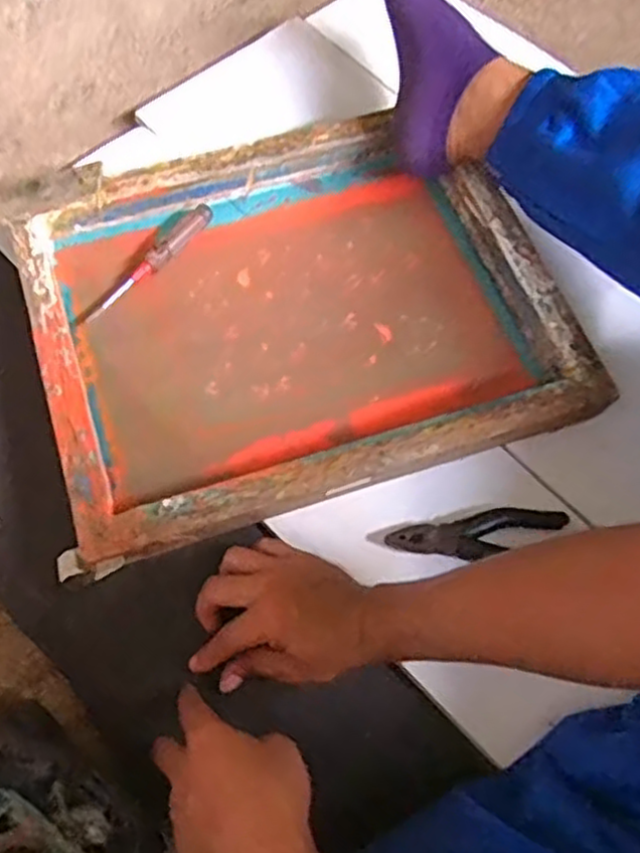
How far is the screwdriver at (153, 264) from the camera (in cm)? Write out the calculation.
Opposite edges: (80, 325), (209, 206)
True size parallel to the image plane ≈ 16.5 cm
Size in the image = √((209 − 80)² + (325 − 206)²) = 176 px
Focal length ≈ 730 px
Distance from the camera = focal length × true size / size in the image = 730 × 16.5 / 176 = 68.4 cm
